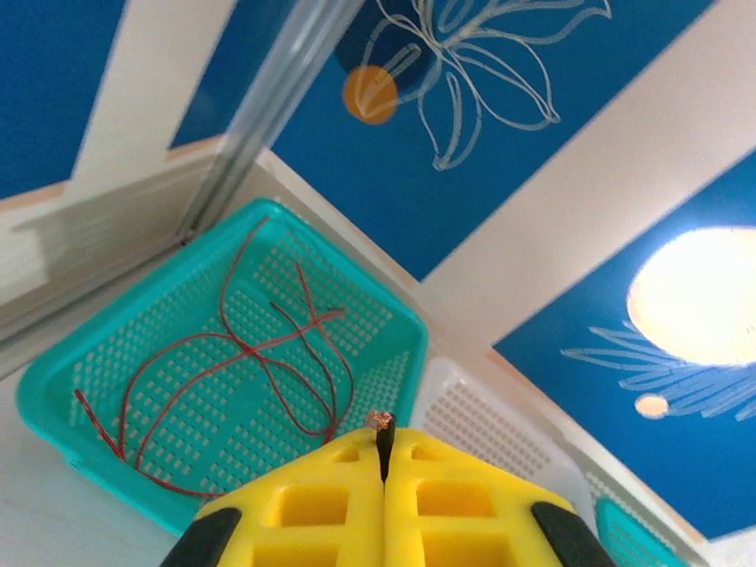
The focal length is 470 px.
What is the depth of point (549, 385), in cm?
59.9
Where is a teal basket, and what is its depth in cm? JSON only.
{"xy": [227, 431], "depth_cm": 43.6}
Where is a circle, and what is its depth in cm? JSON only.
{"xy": [371, 93], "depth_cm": 50.4}
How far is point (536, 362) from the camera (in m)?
0.590
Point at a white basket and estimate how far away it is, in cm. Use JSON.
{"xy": [457, 410], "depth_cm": 57.6}
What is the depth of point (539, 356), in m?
0.585
